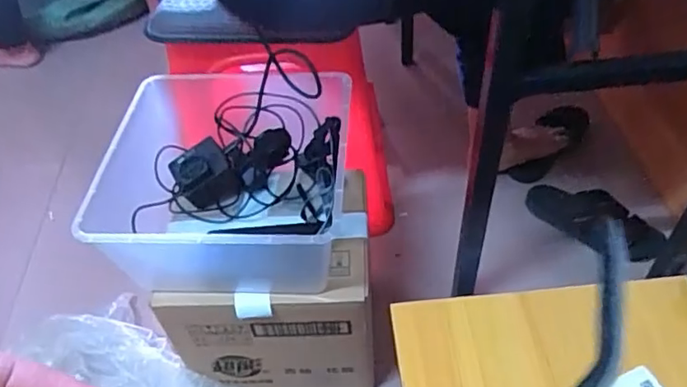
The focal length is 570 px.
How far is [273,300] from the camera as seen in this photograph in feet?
2.378

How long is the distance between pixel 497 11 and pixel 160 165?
1.652 ft

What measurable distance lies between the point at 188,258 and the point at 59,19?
1396 mm

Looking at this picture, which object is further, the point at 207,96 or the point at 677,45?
the point at 207,96

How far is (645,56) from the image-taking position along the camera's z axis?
2.158ft

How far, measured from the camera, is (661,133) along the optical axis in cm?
136.6

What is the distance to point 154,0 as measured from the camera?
166.1cm

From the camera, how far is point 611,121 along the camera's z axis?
4.698ft

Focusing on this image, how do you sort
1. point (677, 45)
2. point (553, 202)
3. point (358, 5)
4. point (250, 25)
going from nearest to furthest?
point (677, 45), point (358, 5), point (250, 25), point (553, 202)

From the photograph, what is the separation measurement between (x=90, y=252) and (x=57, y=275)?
0.110m

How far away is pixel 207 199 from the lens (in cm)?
81.5

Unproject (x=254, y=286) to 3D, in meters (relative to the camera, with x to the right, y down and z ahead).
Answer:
(-0.114, 0.120, 0.730)

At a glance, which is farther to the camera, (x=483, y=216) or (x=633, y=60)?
(x=483, y=216)

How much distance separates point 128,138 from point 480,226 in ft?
1.713

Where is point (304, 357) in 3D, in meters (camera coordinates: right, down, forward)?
(-0.057, 0.240, 0.826)

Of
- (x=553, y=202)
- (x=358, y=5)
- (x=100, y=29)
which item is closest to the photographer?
(x=358, y=5)

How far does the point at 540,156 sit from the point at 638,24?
56.1cm

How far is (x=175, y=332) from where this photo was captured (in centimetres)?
79.0

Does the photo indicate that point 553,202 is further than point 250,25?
Yes

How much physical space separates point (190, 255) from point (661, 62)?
624 mm

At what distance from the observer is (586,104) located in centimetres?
140.0

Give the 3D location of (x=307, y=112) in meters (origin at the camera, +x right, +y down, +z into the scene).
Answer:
(-0.052, -0.117, 0.817)

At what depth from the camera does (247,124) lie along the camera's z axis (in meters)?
0.829
